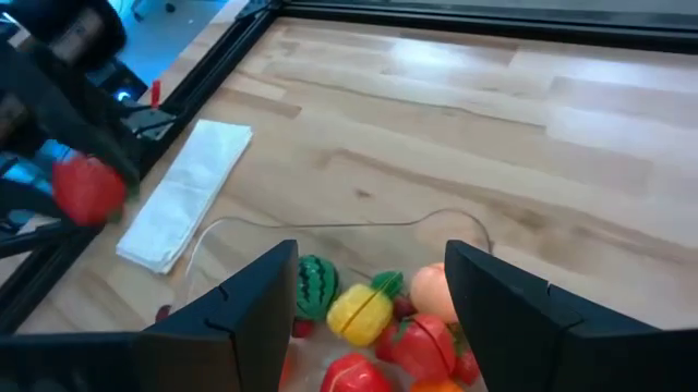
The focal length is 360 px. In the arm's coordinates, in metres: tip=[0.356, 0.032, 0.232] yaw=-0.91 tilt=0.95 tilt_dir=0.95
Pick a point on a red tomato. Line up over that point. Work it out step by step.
Red tomato: at (422, 347)
Where the gripper would land: (461, 346)
Error right in the picture ~ -0.025 m
Error up in the picture ~ -0.002 m
Picture right, in the arm's axes = (cos(yaw), sin(yaw)) = (cos(-0.91), sin(-0.91)) = (0.614, -0.790)
Picture up, in the arm's axes = (-sin(yaw), cos(yaw)) = (0.790, 0.614)
Move = error right * picture right + error up * picture up = -0.025 * (0.614, -0.790) + (-0.002) * (0.790, 0.614) = (-0.017, 0.019) m
Target = tip + move = (0.356, 0.032) + (-0.017, 0.019) = (0.339, 0.051) m
Distance to move = sqrt((-0.017)**2 + 0.019**2) = 0.025 m
Already lined up (within 0.02 m)? 0.025 >= 0.02, so no
